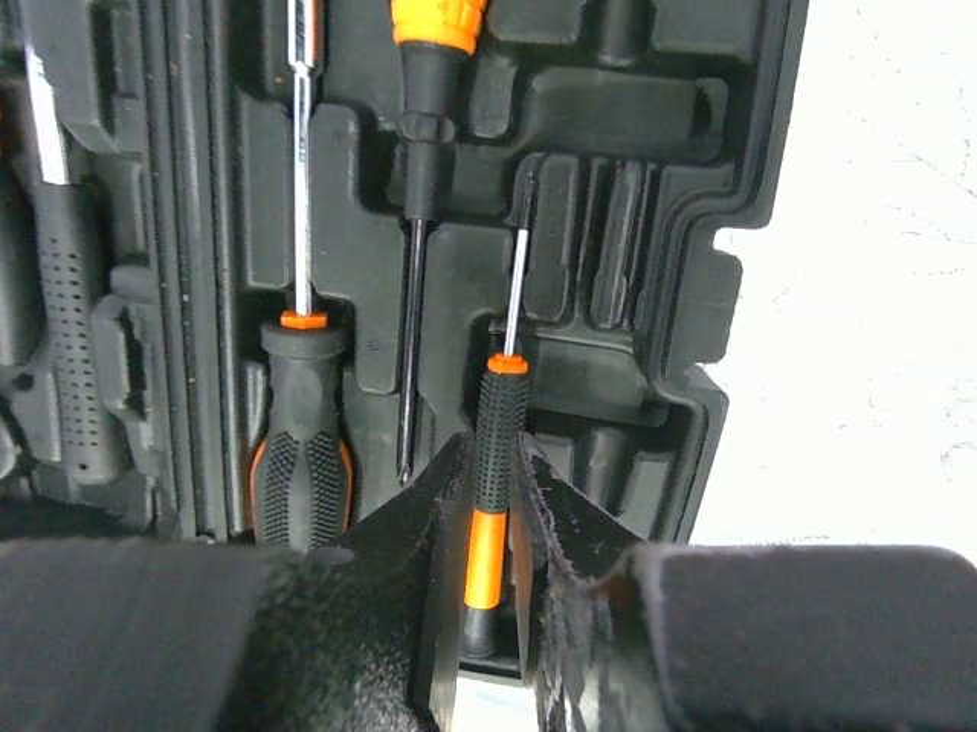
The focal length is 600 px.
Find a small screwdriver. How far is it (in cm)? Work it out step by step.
Pixel: (504, 397)
Opposite edges: (471, 656), (531, 174)
Size in pixels = sqrt((531 - 471)^2 + (656 - 174)^2) = 486 px
Physical size ≈ 14.6 cm
Distance from the camera = focal length * physical size / size in pixels = 600 * 14.6 / 486 = 18.0 cm
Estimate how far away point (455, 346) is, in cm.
16.9
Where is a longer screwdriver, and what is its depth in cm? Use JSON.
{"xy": [435, 31], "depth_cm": 14.1}
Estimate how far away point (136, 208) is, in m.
0.198
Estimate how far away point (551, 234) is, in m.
0.155
